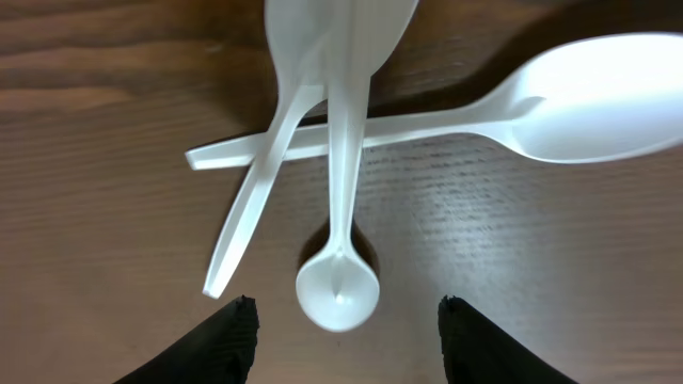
When rendering a z-buffer whose values increase with distance from the camera, which has the smaller value, the white utensil at x=337, y=284 or the white spoon at x=605, y=80?
[A] the white spoon [B] the white utensil
[A] the white spoon
Nudge the white utensil at x=337, y=284 a little leftward in the picture: are the white spoon at x=605, y=80 and the white utensil at x=337, y=284 then further apart or closer together?
[A] further apart [B] closer together
[A] further apart
If a finger tracing straight across the picture must touch the white utensil at x=337, y=284 before the white spoon at x=605, y=80, does it start from the left or right?
[A] right [B] left
[B] left
